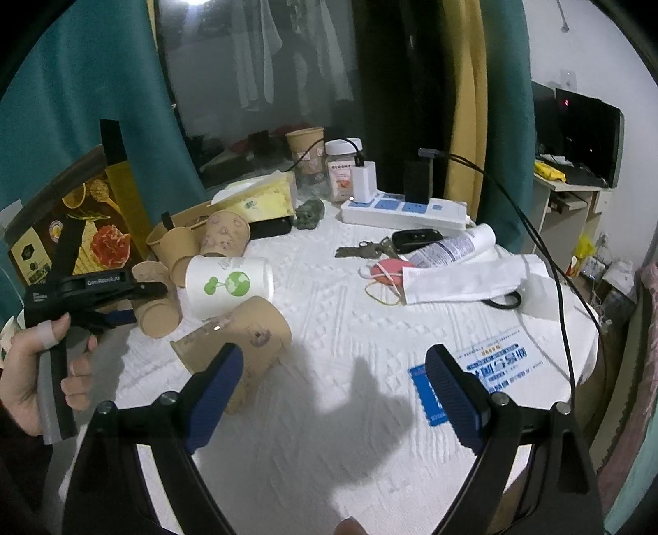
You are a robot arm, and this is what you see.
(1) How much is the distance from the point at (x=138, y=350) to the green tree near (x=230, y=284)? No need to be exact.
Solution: ~17 centimeters.
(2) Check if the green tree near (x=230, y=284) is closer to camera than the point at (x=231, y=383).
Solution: No.
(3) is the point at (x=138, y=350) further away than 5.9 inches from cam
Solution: Yes.
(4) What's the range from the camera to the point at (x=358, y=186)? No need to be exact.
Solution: ~37 centimeters.
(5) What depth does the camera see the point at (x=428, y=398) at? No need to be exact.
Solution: ~17 centimeters.
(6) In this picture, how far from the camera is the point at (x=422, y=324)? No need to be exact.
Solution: ~22 centimeters.
